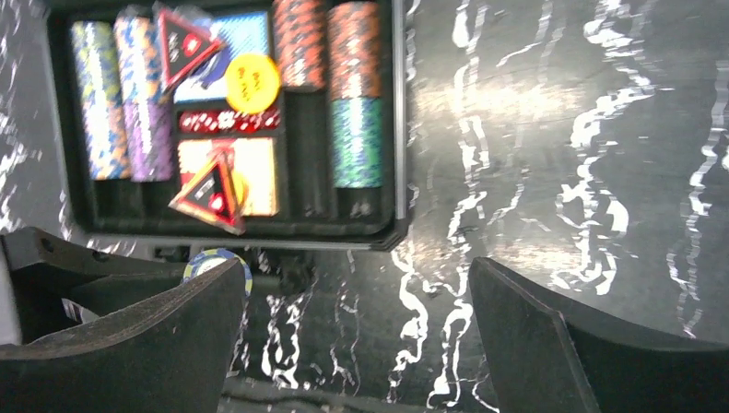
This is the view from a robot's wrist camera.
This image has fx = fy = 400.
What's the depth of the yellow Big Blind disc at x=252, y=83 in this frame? ~33.5 cm
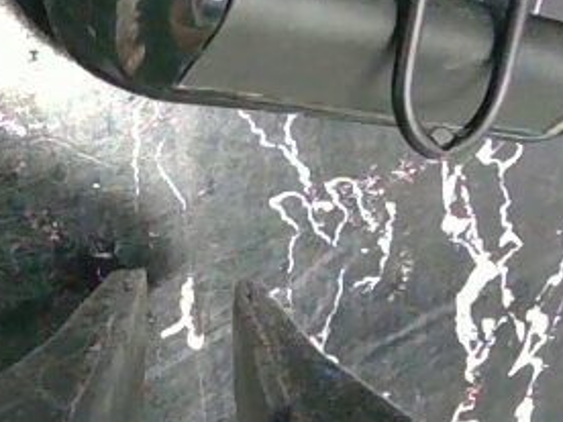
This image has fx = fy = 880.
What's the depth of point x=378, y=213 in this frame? ~18.6 cm
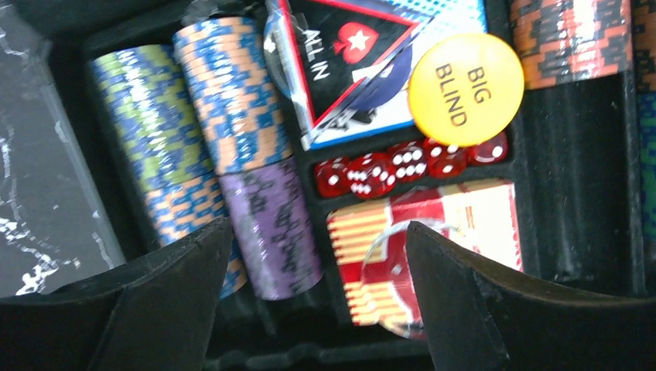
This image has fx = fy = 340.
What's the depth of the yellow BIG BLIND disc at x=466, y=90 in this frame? ~14.6 cm
